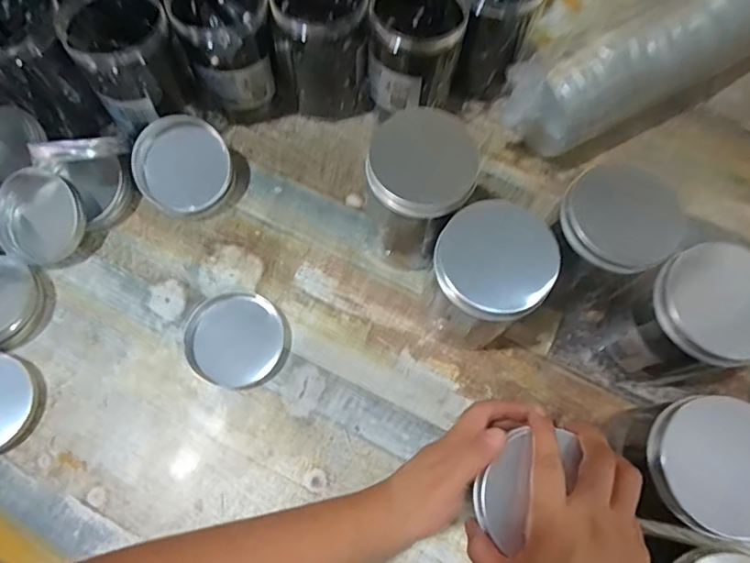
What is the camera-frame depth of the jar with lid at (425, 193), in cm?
50.2
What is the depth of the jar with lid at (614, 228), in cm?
50.0
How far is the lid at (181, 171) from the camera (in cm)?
55.1
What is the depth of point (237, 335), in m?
0.519
